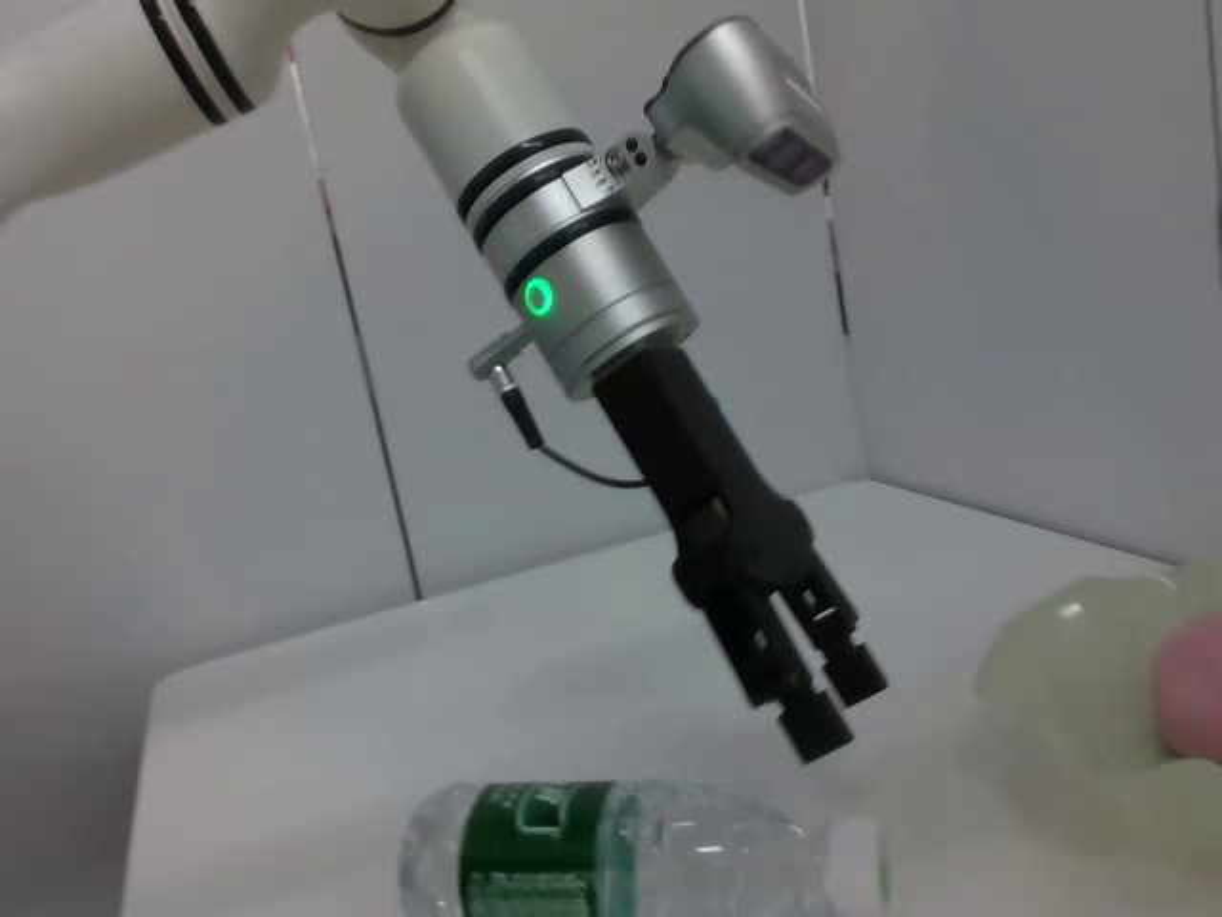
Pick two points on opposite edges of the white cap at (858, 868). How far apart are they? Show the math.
Actual size ≈ 2.0 cm
Endpoints: (827, 868), (888, 868)
Apparent size = 888 − 827 = 61 px
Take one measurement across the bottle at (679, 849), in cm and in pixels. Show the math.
Actual size ≈ 18.2 cm
Endpoints: (403, 849), (881, 849)
Apparent size = 881 − 403 = 478 px
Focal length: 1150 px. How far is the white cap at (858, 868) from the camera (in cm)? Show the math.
Depth = focal length × actual size / apparent size = 1150 × 2.0 / 61 = 37.7 cm
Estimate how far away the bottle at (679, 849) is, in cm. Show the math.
Depth = focal length × actual size / apparent size = 1150 × 18.2 / 478 = 43.8 cm
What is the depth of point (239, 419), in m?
0.849
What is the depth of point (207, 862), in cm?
56.5
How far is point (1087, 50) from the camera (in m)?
0.655
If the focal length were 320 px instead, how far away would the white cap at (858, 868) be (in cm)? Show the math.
Depth = focal length × actual size / apparent size = 320 × 2.0 / 61 = 10.5 cm
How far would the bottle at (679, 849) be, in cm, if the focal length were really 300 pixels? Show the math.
Depth = focal length × actual size / apparent size = 300 × 18.2 / 478 = 11.4 cm
